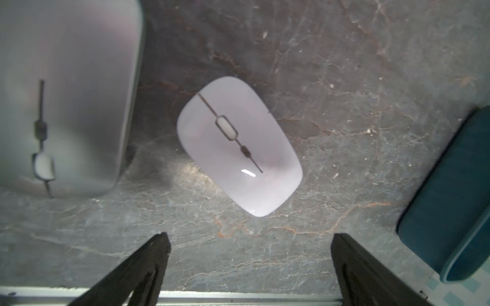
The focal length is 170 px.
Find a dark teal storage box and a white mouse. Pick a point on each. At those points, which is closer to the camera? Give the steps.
Dark teal storage box: at (444, 222), depth: about 21.8 cm
White mouse: at (232, 137), depth: about 10.5 cm
Comparison: 10.5 < 21.8
Answer: white mouse
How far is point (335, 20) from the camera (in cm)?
13.0
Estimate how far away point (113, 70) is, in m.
0.079
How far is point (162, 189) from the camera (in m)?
0.125
